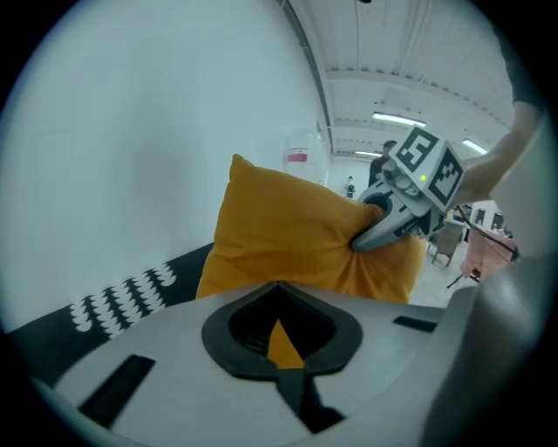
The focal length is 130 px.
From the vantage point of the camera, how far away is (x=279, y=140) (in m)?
0.867

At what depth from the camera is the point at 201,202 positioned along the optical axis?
17.11 inches

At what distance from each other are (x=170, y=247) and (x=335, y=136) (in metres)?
5.303

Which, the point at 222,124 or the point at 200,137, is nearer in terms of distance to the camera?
the point at 200,137

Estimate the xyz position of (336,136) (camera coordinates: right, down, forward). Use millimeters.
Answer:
(2089, -2993, 4057)

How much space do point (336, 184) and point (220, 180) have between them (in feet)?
19.314

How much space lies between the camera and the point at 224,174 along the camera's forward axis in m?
0.506

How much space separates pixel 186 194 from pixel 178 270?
242 millimetres

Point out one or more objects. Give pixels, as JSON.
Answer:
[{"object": "pillow", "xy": [292, 237]}]

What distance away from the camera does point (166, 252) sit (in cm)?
33.0

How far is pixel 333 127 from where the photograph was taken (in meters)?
3.249

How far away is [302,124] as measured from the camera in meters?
1.248

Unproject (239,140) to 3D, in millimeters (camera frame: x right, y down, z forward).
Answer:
(-176, -363, 534)

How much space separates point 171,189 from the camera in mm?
325

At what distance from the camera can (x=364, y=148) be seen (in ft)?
14.407

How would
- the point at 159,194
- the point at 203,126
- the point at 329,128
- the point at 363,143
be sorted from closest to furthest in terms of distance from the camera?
the point at 159,194
the point at 203,126
the point at 329,128
the point at 363,143

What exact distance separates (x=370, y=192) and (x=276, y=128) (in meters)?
0.855

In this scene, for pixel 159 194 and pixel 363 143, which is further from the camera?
pixel 363 143
